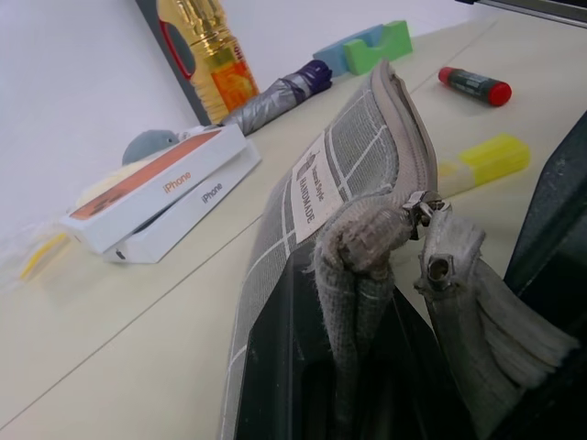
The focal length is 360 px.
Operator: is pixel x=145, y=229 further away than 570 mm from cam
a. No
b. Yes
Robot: a
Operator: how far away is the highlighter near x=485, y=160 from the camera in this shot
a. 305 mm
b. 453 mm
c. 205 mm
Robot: c
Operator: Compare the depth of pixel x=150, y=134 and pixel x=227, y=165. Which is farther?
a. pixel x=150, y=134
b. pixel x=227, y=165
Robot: a
